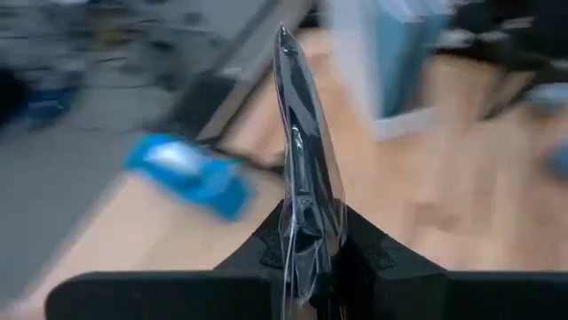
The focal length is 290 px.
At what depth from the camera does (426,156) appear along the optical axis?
466mm

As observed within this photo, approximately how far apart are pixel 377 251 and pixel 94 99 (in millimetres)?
2305

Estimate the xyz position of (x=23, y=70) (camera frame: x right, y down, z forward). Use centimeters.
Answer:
(-187.4, -65.6, 202.9)

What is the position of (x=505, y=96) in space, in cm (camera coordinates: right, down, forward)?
(24.5, -7.4, 31.8)

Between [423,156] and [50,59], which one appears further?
[50,59]

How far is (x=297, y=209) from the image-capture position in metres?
0.078

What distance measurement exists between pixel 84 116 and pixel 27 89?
1.599ft

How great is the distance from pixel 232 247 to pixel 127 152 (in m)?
1.607

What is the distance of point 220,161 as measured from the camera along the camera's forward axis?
28.5cm

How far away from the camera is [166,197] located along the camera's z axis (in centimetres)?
32.4

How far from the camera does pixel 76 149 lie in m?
1.706

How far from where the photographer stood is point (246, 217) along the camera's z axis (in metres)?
0.300

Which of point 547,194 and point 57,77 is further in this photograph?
point 57,77

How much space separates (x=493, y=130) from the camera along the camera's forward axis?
473 mm

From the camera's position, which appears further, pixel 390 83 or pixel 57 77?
pixel 57 77

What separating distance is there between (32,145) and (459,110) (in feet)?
7.513

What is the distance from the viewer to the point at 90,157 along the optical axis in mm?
1658
